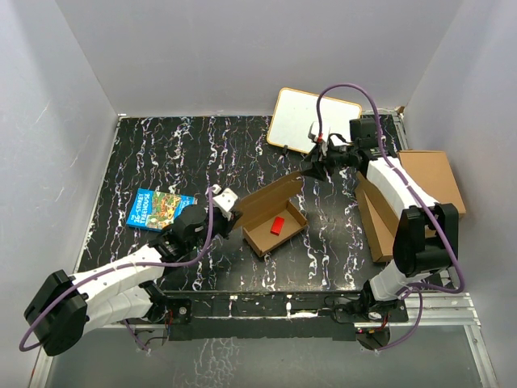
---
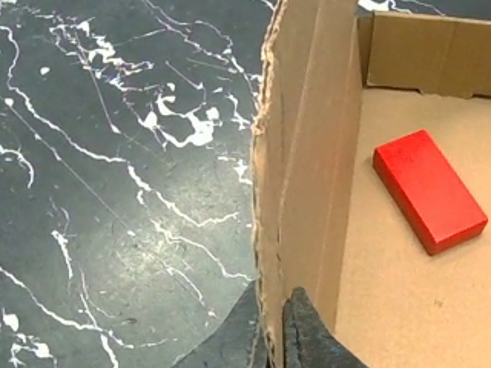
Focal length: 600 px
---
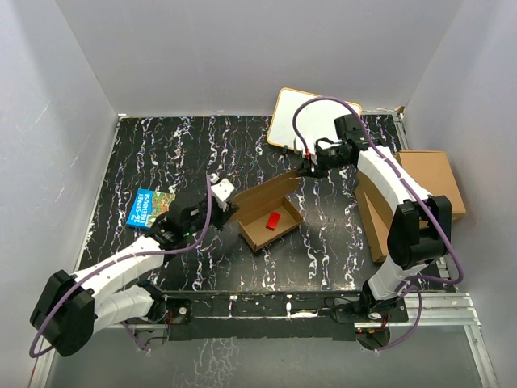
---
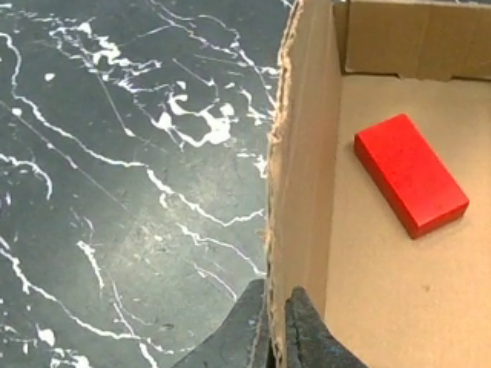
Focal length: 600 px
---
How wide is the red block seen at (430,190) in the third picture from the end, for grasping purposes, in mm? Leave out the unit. 31
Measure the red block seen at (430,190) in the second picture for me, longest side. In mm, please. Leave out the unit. 59
